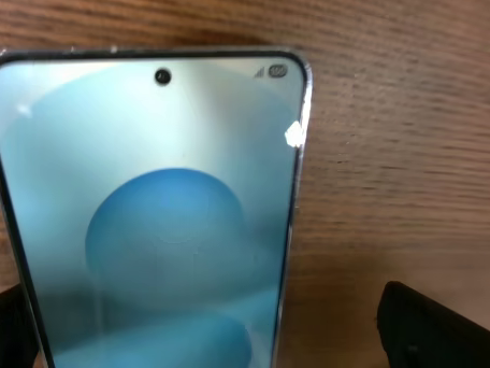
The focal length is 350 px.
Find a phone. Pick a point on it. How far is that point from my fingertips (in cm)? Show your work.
Where the fingertips would meet: pixel (214, 298), depth ≈ 9.5 cm
Phone: pixel (144, 141), depth ≈ 7.1 cm
Ahead = object depth − fingertip depth = 7.1 − 9.5 = -2.4 cm
Right of the fingertips ≈ -1.4 cm
Down from the fingertips ≈ -4.1 cm
Total distance = √(ahead² + right² + down²) = √((-2.4)² + (-1.4)² + (-4.1)²) = 5.0 cm
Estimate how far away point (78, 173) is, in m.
0.070
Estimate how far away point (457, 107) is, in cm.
11.1
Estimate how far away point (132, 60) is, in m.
0.064
